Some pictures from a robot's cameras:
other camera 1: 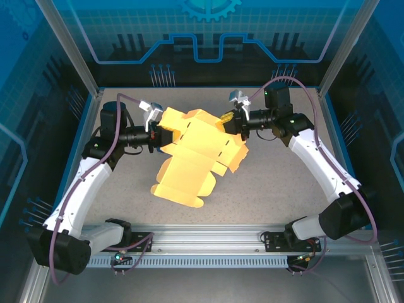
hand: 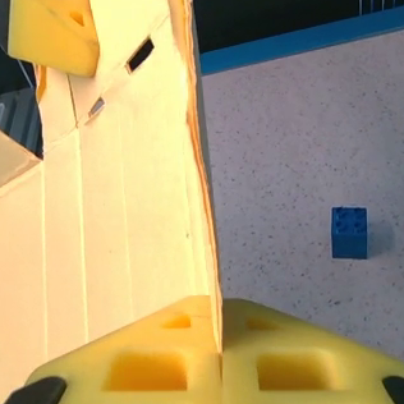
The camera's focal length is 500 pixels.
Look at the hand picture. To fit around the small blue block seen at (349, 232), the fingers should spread 1.3in.
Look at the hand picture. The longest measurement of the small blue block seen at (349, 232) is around 2.0in.
